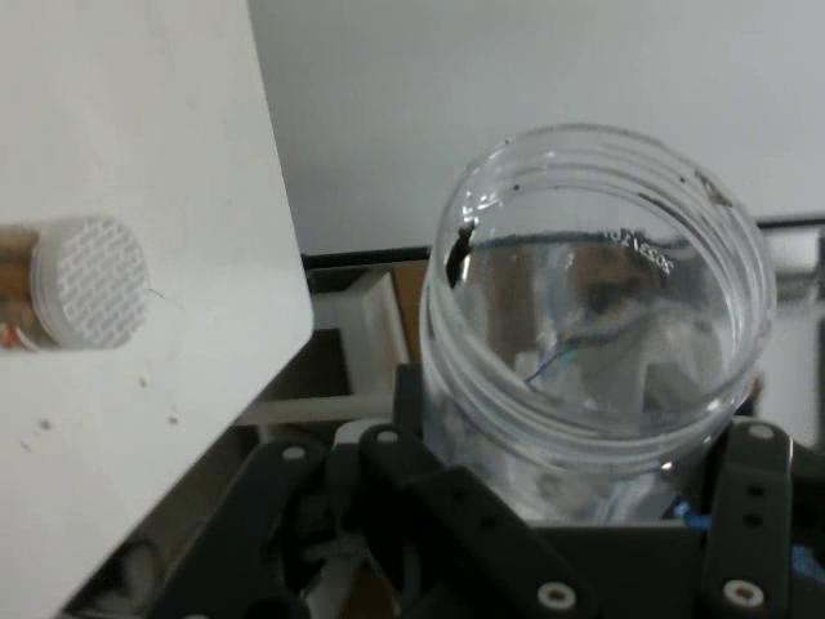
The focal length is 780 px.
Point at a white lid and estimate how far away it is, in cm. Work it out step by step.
Position in the image: (90, 276)
Edges: (89, 217), (89, 347)
Span in the image = 347 - 217 = 130 px
True span: about 6.0 cm
Distance = focal length * true span / span in the image = 780 * 6.0 / 130 = 36.0 cm
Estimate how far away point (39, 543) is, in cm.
47.9
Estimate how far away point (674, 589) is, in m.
0.104
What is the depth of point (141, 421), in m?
0.578
